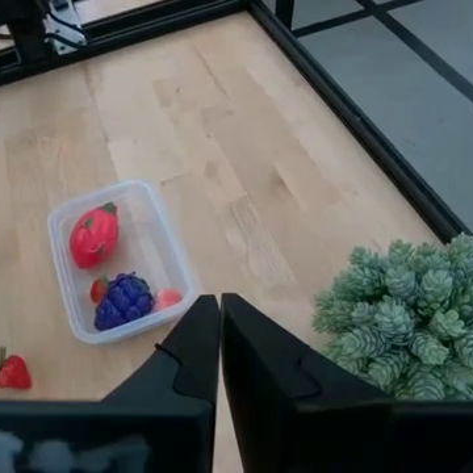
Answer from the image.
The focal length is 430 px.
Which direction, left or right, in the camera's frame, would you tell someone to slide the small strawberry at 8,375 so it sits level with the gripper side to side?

right

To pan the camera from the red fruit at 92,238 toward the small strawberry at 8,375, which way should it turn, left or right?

left

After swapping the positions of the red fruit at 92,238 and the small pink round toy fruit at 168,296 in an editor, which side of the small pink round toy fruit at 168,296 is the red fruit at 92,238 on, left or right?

right

